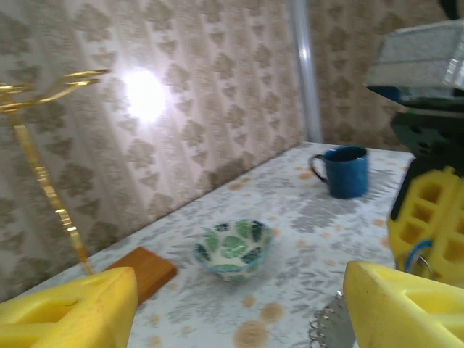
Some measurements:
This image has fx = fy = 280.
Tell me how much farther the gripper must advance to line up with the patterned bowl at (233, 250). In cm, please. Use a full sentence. Along the gripper's pointing direction, the patterned bowl at (233, 250) lies ahead of the fingertips by 30.2 cm.
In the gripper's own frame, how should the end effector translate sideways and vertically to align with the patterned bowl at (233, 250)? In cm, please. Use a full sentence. To center the patterned bowl at (233, 250) on the tool axis, the gripper moves 0.5 cm left and 25.1 cm down.
